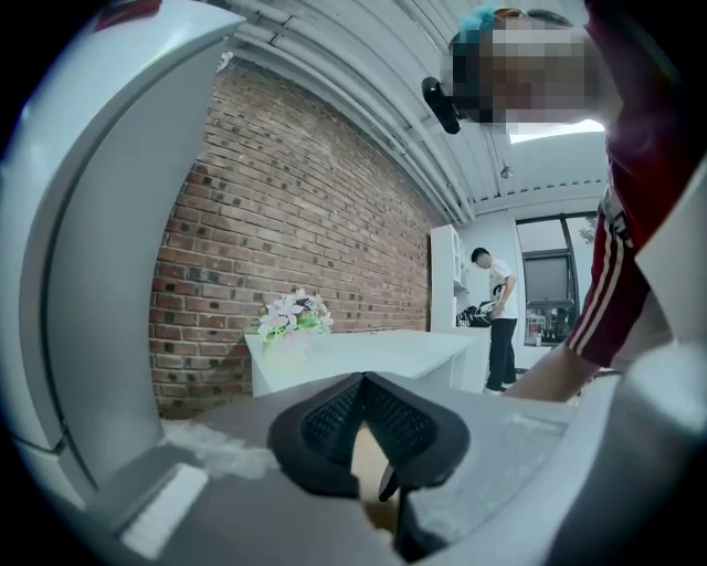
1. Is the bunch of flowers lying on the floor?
No, the flowers are on a white table or counter by the wall.
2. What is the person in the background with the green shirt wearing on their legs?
Dark trousers, but the shirt is white.
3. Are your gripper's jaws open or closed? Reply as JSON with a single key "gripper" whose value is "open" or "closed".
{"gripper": "closed"}
4. So how far away from us is the brick wall seen at column 297, row 222 in this picture (feet)? Leave out the unit.
2.6
